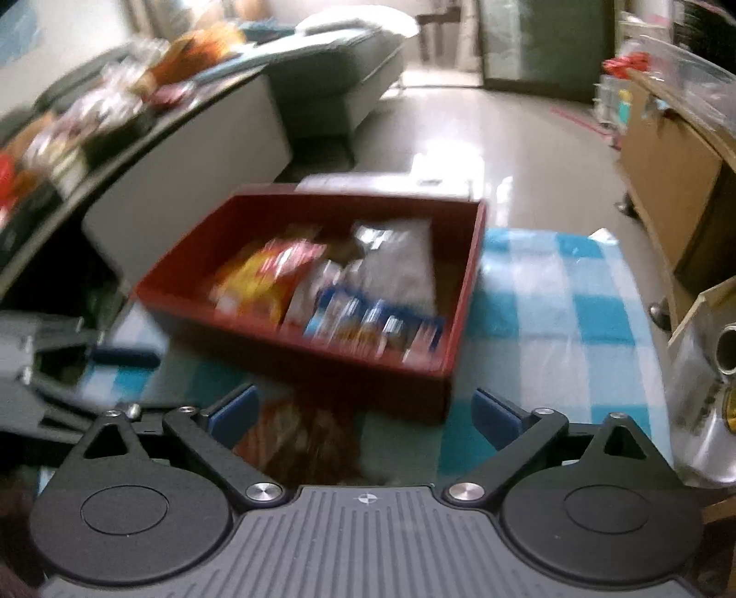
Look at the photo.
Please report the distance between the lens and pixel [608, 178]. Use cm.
Seen from the camera, pixel [608, 178] lies at a depth of 81.9 centimetres.
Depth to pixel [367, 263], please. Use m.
From the lens, pixel [367, 263] is about 0.278 metres away.
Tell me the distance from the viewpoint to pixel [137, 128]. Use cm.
Pixel [137, 128] sits 46.2 centimetres from the camera.
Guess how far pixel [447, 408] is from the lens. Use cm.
The distance from the camera to pixel [447, 408] is 19.7 centimetres.
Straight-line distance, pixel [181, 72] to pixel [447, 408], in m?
Pixel [181, 72] and pixel [447, 408] sit about 1.352 metres from each other.
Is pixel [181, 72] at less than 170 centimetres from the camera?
Yes.
